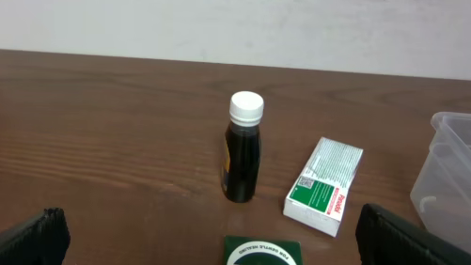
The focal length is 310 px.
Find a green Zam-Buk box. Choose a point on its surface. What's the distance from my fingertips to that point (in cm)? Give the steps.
Where the fingertips would meet: pixel (202, 221), depth ≈ 9.5 cm
Green Zam-Buk box: pixel (260, 259), depth ≈ 23.6 cm
Ahead = object depth − fingertip depth = 23.6 − 9.5 = 14.1 cm
Right of the fingertips ≈ 4.4 cm
Down from the fingertips ≈ 8.0 cm
Straight-line distance = √(ahead² + right² + down²) = √(14.1² + 4.4² + 8.0²) = 16.8 cm
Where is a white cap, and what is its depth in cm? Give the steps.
Position in the image: (245, 101)
Edge pixels: (244, 126), (248, 91)
Size in pixels = √((248 − 244)² + (126 − 91)²) = 35 px
Real size ≈ 3.2 cm
Distance = focal length × real size ÷ size in pixels = 310 × 3.2 ÷ 35 = 28.3 cm
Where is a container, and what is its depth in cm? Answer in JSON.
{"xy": [457, 195], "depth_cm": 25.2}
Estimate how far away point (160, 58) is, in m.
0.625
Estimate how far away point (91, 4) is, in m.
0.578
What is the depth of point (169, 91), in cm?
51.4
